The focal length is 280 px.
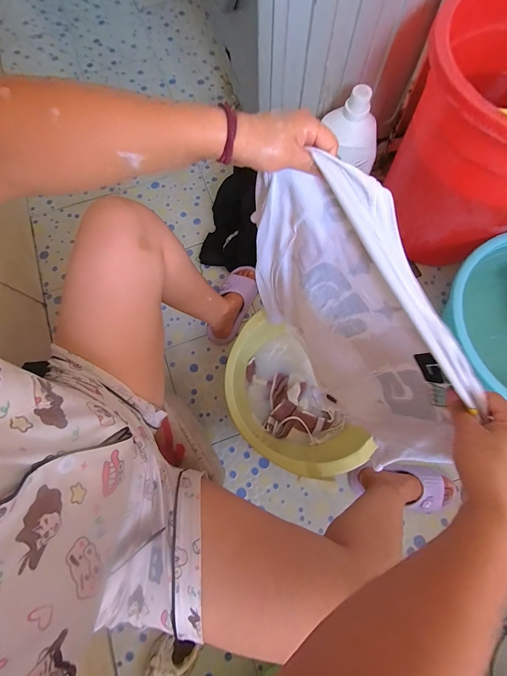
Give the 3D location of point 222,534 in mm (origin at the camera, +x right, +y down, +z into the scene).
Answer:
(-43, 271, 393)

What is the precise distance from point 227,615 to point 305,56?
101.3 cm

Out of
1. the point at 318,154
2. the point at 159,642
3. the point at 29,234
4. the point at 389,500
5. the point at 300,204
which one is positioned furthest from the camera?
the point at 29,234

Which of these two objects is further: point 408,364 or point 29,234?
point 29,234

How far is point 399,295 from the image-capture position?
0.320 meters

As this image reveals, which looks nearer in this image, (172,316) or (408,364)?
(408,364)

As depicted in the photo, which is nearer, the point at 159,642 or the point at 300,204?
the point at 300,204

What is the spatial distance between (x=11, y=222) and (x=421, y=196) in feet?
3.782

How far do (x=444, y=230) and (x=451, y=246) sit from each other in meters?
0.072

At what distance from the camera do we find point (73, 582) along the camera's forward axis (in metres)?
0.223

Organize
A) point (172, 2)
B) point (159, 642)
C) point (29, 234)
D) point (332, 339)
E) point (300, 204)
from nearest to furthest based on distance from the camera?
point (300, 204)
point (332, 339)
point (159, 642)
point (29, 234)
point (172, 2)

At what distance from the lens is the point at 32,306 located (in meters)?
0.829

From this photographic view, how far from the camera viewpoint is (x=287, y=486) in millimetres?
745

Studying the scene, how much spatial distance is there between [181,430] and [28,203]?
970 mm

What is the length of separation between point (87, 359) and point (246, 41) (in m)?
1.338

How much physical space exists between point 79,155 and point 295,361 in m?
0.620

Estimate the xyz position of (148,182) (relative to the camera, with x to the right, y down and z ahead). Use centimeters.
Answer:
(-37.1, -54.9, 100.5)

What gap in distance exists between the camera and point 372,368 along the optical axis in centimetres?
42.1

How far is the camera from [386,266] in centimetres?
31.8

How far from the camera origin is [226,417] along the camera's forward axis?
0.794 meters

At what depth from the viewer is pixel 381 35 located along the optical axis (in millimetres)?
612

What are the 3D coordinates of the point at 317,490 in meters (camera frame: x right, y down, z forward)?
(0.168, 0.398, 0.743)

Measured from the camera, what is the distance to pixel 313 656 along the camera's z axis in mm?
198
